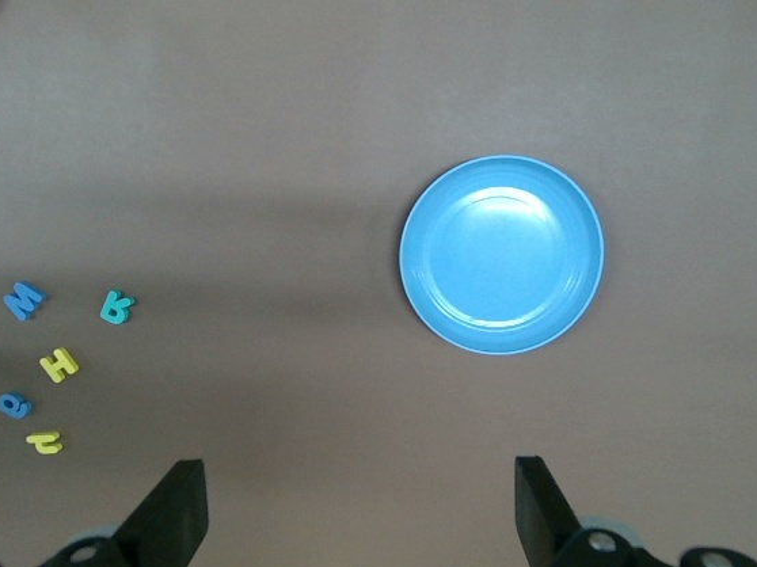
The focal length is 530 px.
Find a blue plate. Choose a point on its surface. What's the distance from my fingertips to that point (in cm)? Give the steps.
Where the fingertips would meet: at (361, 464), depth ≈ 16.4 cm
Blue plate: at (503, 244), depth ≈ 52.6 cm
Ahead = object depth - fingertip depth = 52.6 - 16.4 = 36.2 cm
Right of the fingertips ≈ 11.8 cm
Down from the fingertips ≈ -8.8 cm
Straight-line distance = sqrt(ahead^2 + right^2 + down^2) = sqrt(36.2^2 + 11.8^2 + (-8.8)^2) = 39.1 cm
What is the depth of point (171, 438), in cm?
59.4
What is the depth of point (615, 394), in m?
0.556
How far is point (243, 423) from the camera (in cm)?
58.5
